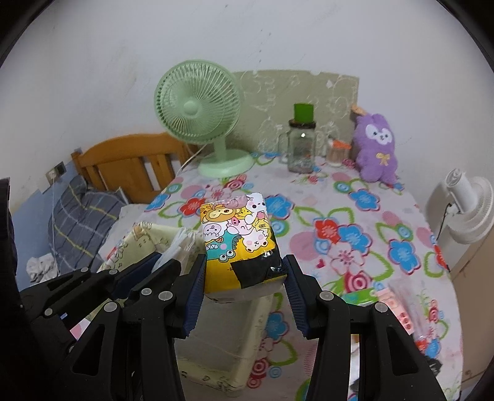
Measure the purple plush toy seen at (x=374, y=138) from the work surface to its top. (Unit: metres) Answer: 0.158
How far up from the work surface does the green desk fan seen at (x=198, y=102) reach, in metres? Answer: 0.305
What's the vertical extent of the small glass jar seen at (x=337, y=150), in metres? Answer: 0.080
